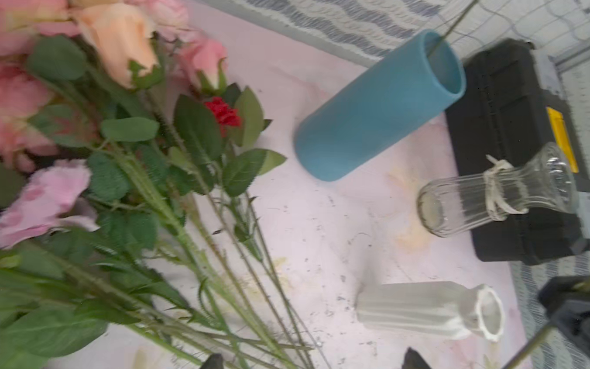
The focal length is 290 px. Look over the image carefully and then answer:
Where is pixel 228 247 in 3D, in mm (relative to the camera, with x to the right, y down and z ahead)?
(-78, 71, 350)

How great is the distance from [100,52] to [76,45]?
0.065 ft

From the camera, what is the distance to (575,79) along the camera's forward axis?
64.7cm

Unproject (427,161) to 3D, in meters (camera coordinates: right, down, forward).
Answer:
(0.282, -0.045, 0.605)

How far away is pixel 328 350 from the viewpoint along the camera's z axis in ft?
1.233

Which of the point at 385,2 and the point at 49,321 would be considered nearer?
the point at 49,321

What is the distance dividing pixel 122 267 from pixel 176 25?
8.55 inches

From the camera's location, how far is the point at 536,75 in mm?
543

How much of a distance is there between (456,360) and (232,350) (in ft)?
1.381

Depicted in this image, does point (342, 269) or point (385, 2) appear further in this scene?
point (385, 2)

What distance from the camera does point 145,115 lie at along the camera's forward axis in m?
0.242

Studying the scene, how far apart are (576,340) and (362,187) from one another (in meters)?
0.371

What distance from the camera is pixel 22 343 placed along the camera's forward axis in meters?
0.215

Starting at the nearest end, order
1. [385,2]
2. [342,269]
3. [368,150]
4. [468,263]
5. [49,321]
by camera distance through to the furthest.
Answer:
[49,321] < [368,150] < [342,269] < [385,2] < [468,263]

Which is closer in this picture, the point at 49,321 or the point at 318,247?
the point at 49,321

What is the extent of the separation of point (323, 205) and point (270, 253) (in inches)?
4.33

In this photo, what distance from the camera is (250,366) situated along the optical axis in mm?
325

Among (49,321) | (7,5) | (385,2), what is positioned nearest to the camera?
(7,5)

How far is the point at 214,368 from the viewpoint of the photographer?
85 millimetres

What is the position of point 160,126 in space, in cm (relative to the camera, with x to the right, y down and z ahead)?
(-11.5, -4.6, 26.5)

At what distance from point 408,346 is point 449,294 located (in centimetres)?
19.4

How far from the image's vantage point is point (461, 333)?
290mm

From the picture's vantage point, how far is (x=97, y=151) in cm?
23.4
